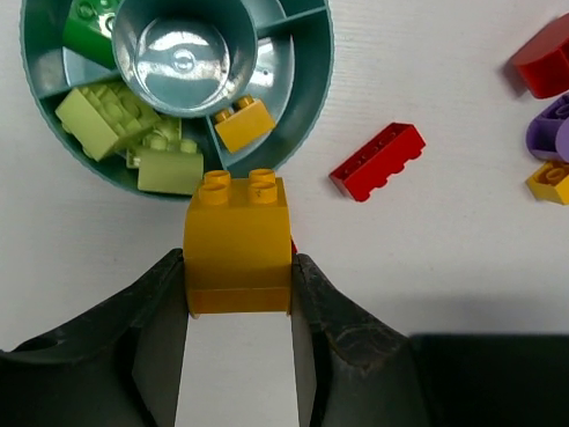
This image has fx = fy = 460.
i need the depth for point [460, 287]
[1] 9.4 inches
[2] 15.6 inches
[2]

Estimate depth: point [307, 293].
[1] 8.5 inches
[2] 4.2 inches
[3] 17.4 inches
[2]

how far between point [460, 287] and point [309, 306]
[1] 13.2 inches
[2] 27.8 inches
[3] 58.4 inches
[1]

Looking at this photo, what's the depth of point [341, 182]?
[1] 27.2 inches
[2] 58.3 inches
[3] 12.7 inches
[4] 5.9 inches
[3]

